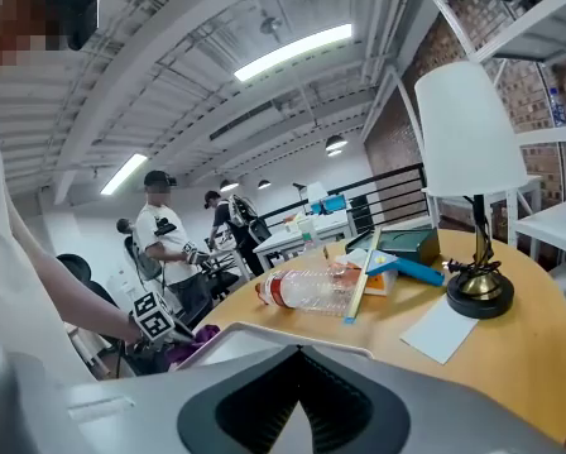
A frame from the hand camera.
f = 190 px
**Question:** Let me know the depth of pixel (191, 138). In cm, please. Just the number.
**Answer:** 294

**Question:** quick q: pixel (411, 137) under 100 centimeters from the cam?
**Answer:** no

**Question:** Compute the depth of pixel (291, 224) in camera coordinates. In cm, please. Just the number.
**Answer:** 177

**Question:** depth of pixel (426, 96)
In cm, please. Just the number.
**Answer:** 21

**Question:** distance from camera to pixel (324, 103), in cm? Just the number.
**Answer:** 356

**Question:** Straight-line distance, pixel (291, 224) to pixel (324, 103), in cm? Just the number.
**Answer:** 317

